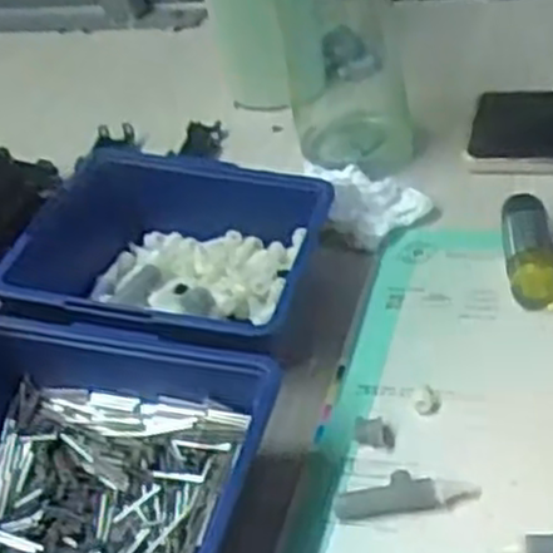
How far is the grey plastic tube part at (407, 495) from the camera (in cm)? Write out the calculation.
Opposite edges: (333, 508), (480, 489)
Physical size ≈ 5.5 cm
Apparent size = √((480 − 333)² + (508 − 489)²) = 148 px
Focal length ≈ 950 px
Depth = focal length × physical size ÷ apparent size = 950 × 5.5 ÷ 148 = 35.3 cm
